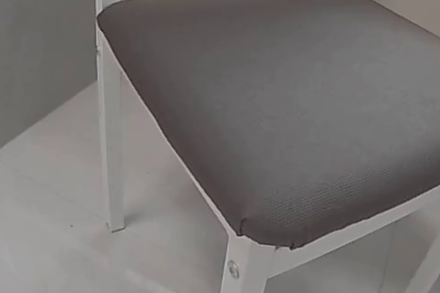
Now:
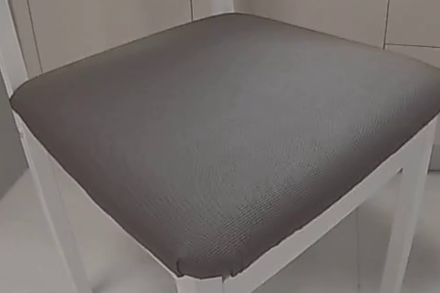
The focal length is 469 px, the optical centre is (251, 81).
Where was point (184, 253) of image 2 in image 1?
[249, 214]
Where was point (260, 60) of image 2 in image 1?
[355, 39]
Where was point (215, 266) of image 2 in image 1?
[276, 234]
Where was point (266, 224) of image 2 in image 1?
[335, 206]
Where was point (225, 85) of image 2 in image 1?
[318, 55]
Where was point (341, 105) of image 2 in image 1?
[430, 106]
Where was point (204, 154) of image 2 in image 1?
[286, 119]
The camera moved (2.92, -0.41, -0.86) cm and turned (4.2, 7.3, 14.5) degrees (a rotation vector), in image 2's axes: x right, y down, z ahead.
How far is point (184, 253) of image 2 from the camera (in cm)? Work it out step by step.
In image 1: (249, 214)
Lens distortion: too large to triangulate
Estimated depth ≈ 29.0 cm
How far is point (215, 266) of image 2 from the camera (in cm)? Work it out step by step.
In image 1: (276, 234)
Lens distortion: too large to triangulate
Estimated depth ≈ 28.8 cm
